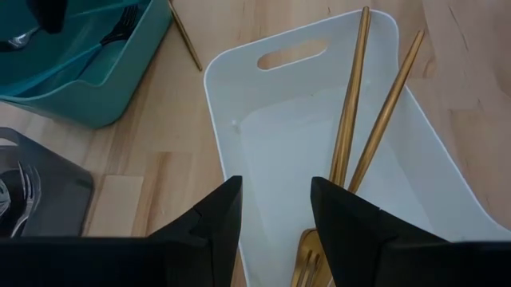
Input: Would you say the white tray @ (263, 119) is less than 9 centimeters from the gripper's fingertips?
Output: no
